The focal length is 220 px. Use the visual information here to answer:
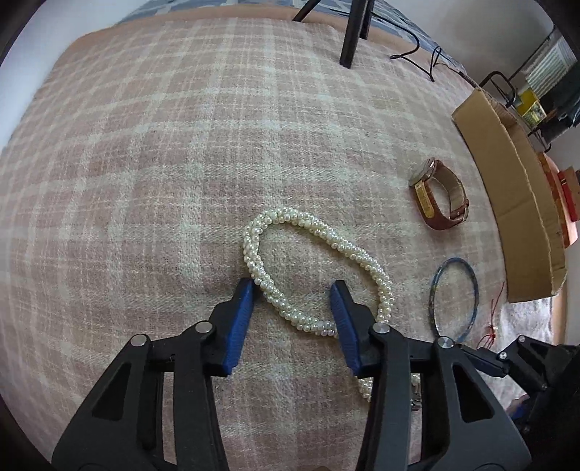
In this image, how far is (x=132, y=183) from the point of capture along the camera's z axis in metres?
0.115

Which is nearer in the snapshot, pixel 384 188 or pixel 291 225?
pixel 291 225

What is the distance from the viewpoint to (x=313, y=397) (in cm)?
10.0

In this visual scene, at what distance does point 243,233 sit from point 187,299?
0.155 ft

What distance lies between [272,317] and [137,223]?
0.095 meters

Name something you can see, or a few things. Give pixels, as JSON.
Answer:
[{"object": "twisted pearl necklace", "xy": [319, 261]}]

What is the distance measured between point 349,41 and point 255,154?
7.97 inches

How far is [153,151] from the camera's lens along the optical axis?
0.124 meters

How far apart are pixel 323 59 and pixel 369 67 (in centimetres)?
6.4

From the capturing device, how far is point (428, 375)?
0.058 meters

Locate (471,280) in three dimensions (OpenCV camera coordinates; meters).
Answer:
(0.157, 0.045, 0.144)

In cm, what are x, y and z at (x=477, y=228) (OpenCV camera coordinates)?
(18.2, 0.0, 16.2)

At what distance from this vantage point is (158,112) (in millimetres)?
134

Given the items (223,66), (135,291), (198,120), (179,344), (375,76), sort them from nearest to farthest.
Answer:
(179,344), (135,291), (198,120), (223,66), (375,76)

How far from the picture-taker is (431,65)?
278 mm

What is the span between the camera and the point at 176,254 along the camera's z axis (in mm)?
110

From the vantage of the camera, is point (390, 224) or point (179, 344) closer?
point (179, 344)

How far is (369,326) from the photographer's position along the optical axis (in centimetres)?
7.9
